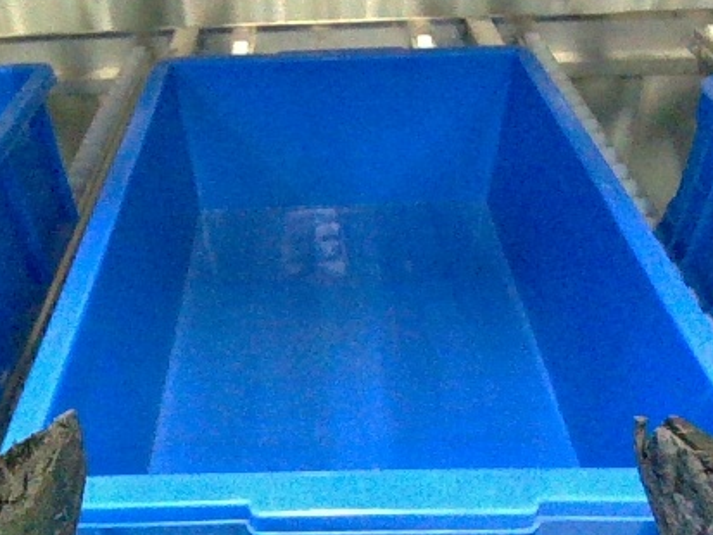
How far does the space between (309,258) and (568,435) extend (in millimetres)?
308

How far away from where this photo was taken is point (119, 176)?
0.497 metres

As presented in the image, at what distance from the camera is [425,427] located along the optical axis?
53.8cm

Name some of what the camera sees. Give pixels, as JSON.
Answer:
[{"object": "box", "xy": [335, 496]}]

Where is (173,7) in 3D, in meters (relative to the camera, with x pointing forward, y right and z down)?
(1.121, -0.302, -0.428)

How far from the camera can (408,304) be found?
2.141 feet

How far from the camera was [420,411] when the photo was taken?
1.804ft

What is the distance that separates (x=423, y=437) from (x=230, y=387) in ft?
0.535

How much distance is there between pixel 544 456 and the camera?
509 mm

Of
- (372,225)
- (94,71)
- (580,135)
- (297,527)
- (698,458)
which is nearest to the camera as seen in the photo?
(698,458)

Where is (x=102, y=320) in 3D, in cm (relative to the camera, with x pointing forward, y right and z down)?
(40.9, -15.5, 3.2)

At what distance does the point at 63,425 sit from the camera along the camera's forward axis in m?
0.092

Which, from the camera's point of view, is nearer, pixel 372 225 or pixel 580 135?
pixel 580 135

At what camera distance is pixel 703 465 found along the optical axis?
0.292 feet

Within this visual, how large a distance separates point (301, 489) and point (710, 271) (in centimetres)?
46.5

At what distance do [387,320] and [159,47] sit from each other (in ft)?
2.507

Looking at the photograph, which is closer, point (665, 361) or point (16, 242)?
point (665, 361)

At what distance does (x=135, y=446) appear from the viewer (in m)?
0.457
